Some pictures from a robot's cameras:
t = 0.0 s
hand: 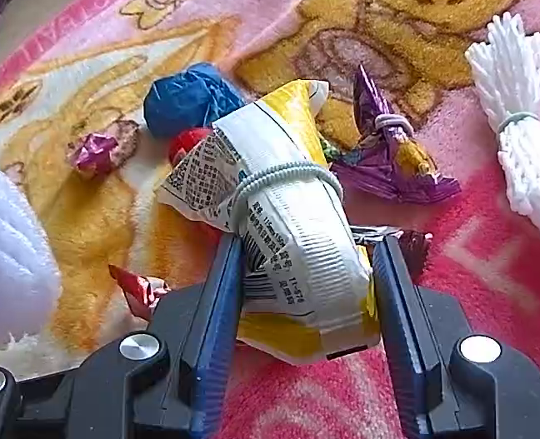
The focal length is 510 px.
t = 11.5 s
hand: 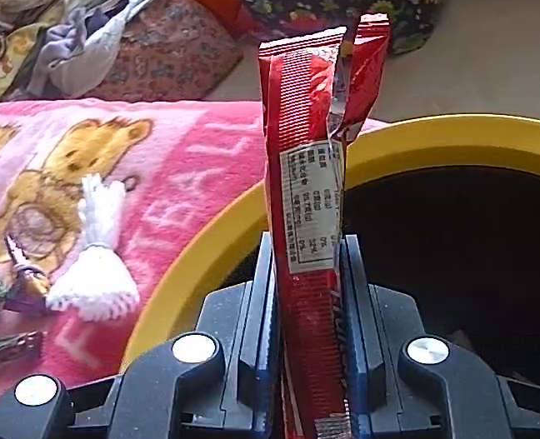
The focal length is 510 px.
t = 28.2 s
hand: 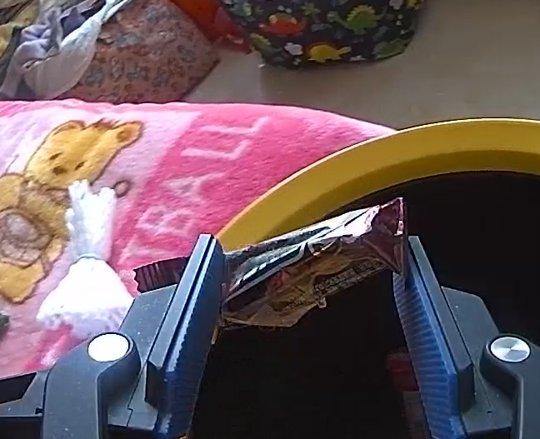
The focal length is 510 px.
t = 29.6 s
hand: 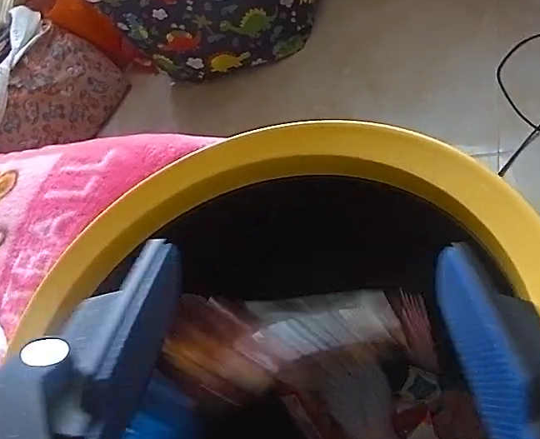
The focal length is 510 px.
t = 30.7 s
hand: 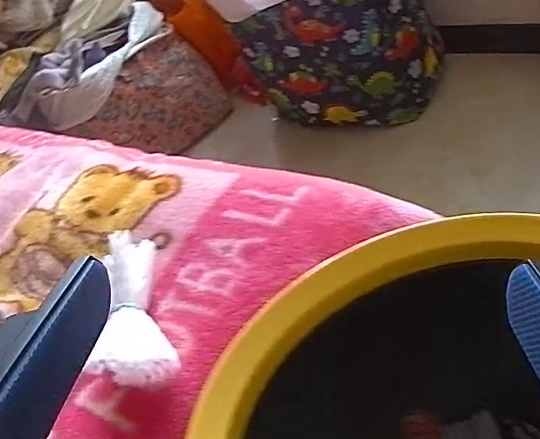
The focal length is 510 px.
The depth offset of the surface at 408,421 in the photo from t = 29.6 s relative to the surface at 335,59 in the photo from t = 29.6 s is -838 millimeters.
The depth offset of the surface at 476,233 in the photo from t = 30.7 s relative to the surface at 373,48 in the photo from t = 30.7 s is -865 millimeters.
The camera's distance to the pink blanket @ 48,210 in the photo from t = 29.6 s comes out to 380 millimeters.
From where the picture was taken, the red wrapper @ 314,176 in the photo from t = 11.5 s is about 104 millimeters away.
